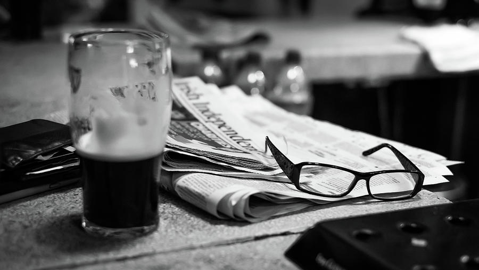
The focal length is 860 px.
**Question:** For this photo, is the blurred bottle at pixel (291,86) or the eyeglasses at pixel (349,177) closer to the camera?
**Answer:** the eyeglasses

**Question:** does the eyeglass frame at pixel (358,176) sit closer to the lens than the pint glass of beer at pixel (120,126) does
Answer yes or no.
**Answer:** no

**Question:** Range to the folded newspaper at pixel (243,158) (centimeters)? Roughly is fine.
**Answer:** 82 cm

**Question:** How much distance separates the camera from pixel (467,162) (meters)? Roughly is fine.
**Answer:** 2.07 m

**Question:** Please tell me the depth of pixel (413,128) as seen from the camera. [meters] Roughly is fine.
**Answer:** 2.15 m

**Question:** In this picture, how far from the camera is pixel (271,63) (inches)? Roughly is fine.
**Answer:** 65 in

